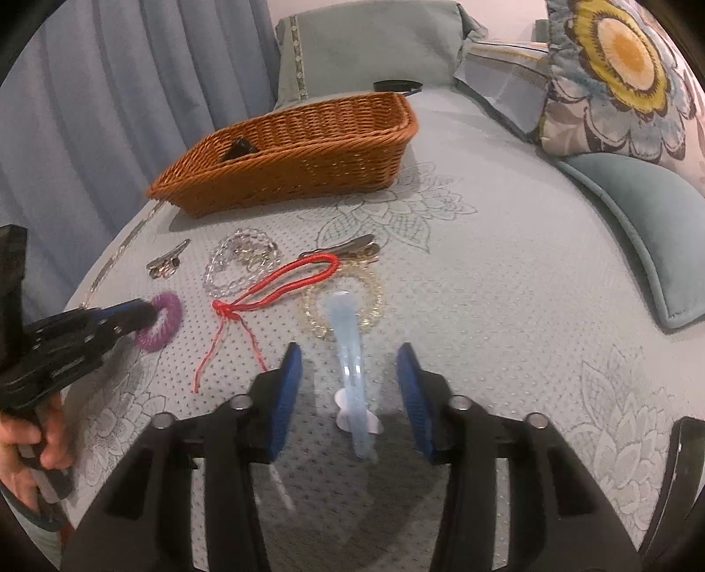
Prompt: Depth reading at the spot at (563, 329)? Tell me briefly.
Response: About 12.6 cm from the camera.

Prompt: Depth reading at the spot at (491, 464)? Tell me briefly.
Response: The depth is 4.9 cm.

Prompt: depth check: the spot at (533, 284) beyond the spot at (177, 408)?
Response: Yep.

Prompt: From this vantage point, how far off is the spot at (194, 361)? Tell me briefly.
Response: Close to 14.6 cm.

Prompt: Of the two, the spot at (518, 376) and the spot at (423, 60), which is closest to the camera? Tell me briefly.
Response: Should be the spot at (518, 376).

